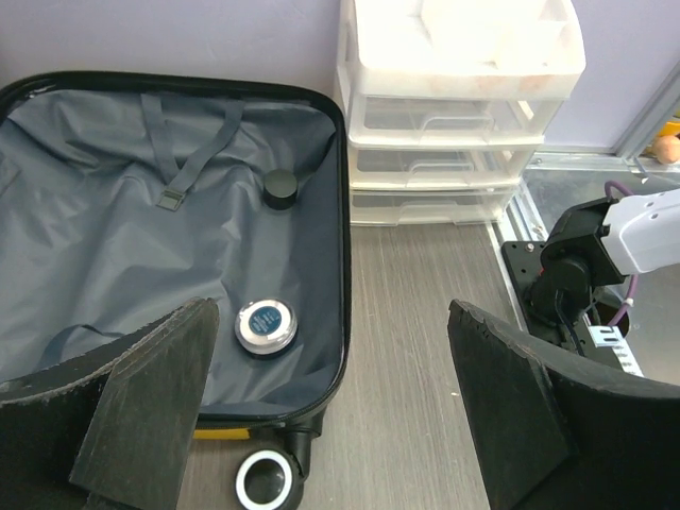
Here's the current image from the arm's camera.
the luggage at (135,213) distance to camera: 514 millimeters
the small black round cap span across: 43 millimeters
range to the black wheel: 338 millimeters
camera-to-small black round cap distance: 547 millimeters
